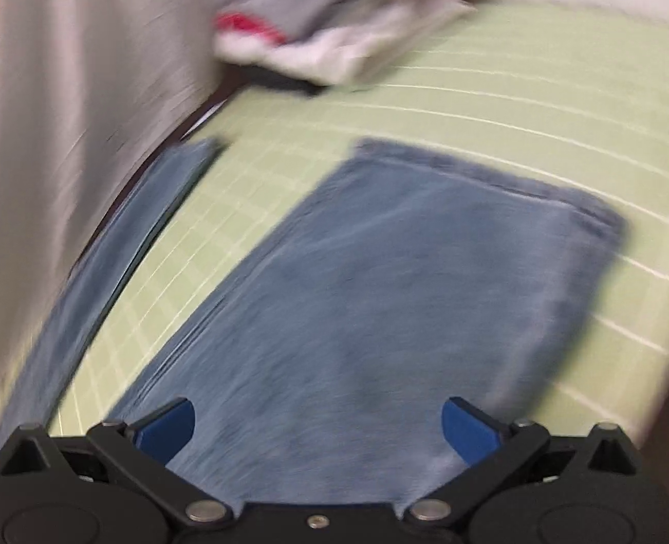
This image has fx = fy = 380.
Prompt: Depth estimate for point (317, 130), please. A rough figure will do. Reply in plain English.
Response: The distance between the lens and point (317, 130) is 14 inches.

Prompt: Less than 8.9 inches from the camera: is that where point (491, 45) is? Write 1 for yes and 0 for no.
Response: 0

Prompt: How far away does point (98, 22) sit from the point where this was shot? A rough figure will do. Reply in plain English.
Response: The z-distance from the camera to point (98, 22) is 15 inches.

